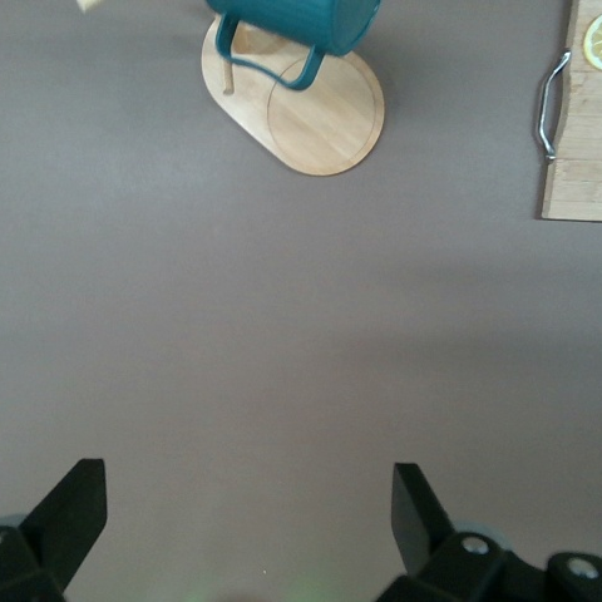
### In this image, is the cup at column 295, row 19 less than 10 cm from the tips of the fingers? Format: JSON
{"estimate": false}

